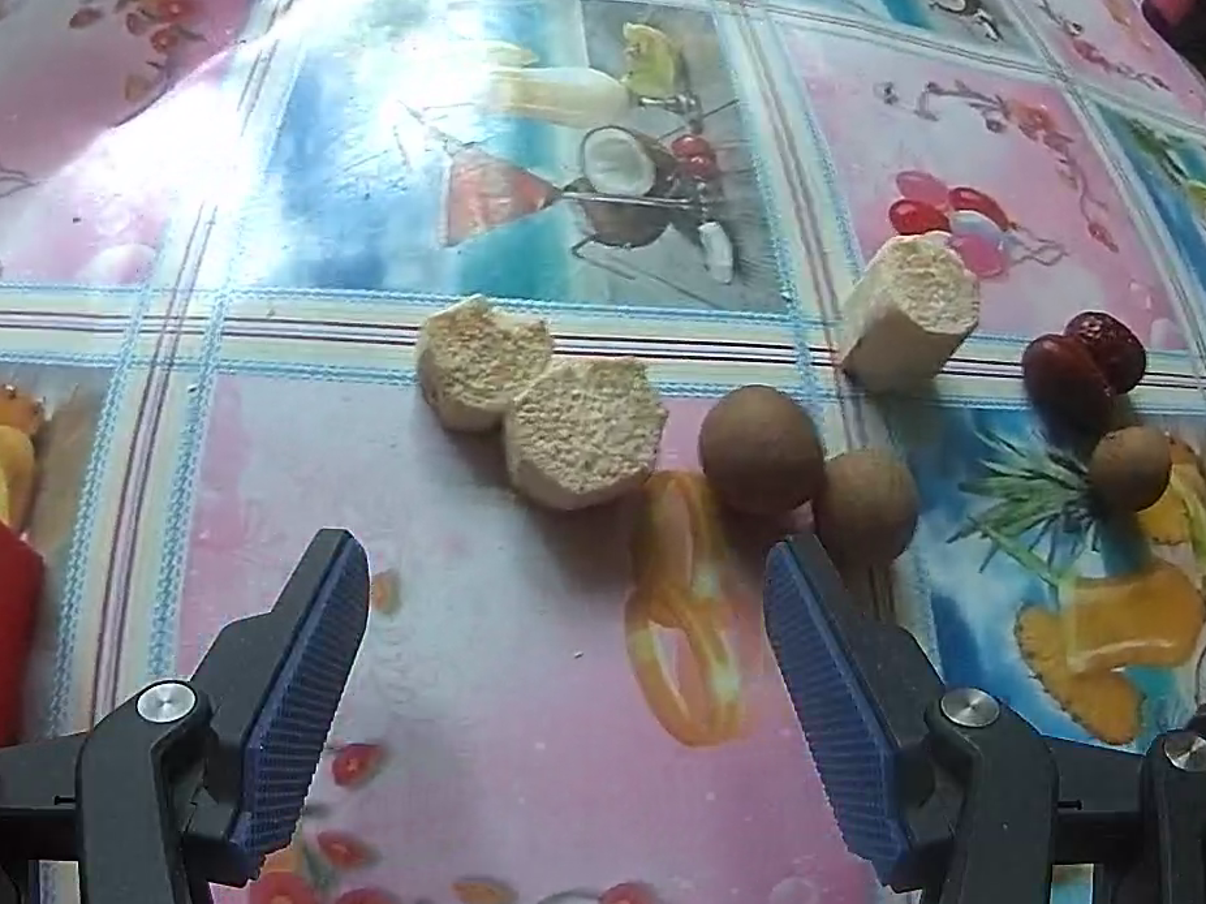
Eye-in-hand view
In image pixels, stepping by dx = x of the pale cut chunk located at x=584, y=427 minus x of the pale crumbly chunk located at x=909, y=315 moves you which way, left or right?

left

If someone pokes the right side of the pale crumbly chunk located at x=909, y=315 from the camera's perspective, does it slide closer or farther with respect to the pale cut chunk located at x=584, y=427?

closer

